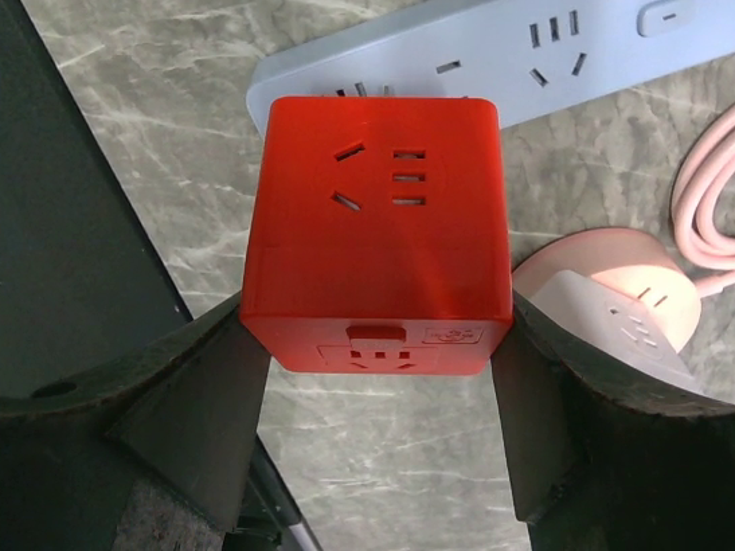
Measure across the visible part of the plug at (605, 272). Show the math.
True size ≈ 8.4 cm
Endpoints: (541, 249), (701, 306)
Size in pixels = √((701 − 541)² + (306 − 249)²) = 170 px
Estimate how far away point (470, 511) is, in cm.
42.5
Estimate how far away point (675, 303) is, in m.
0.253
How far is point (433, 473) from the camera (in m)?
0.377
